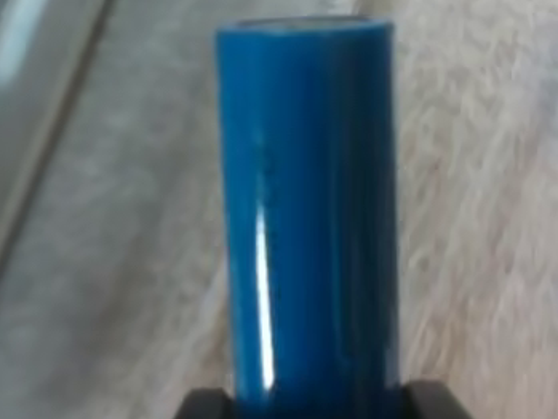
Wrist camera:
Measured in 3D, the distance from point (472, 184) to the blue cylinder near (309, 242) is 20 cm.
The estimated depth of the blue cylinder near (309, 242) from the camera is 8 cm.
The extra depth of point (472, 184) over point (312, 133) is 19 cm.
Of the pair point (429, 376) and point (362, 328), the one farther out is point (429, 376).
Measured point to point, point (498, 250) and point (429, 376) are 4 cm apart.
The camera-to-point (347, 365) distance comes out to 8 cm.
